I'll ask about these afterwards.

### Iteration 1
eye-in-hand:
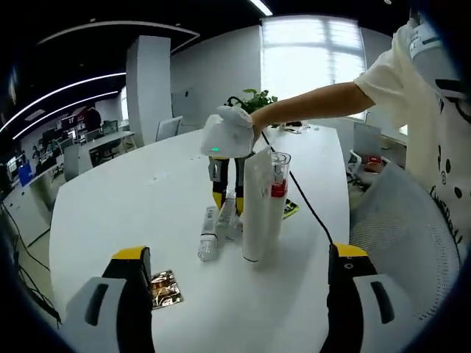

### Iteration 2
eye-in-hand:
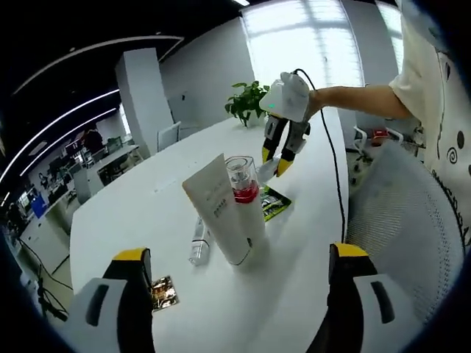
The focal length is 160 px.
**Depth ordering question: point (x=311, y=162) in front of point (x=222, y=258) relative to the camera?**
Nope.

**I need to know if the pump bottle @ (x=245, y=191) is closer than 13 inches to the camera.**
Yep.

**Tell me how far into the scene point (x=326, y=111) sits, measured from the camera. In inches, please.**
47.3

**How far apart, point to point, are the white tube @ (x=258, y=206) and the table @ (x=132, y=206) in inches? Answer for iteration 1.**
15.0

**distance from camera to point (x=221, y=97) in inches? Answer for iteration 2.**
103.3

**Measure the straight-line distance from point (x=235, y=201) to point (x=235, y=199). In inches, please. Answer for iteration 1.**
0.8

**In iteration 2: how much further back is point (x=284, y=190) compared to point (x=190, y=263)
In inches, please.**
5.5

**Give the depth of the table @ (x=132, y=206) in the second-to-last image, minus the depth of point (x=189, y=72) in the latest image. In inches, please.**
-88.1

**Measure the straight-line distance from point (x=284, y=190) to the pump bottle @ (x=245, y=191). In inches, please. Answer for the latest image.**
8.7

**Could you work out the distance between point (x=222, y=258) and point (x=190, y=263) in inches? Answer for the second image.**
2.6

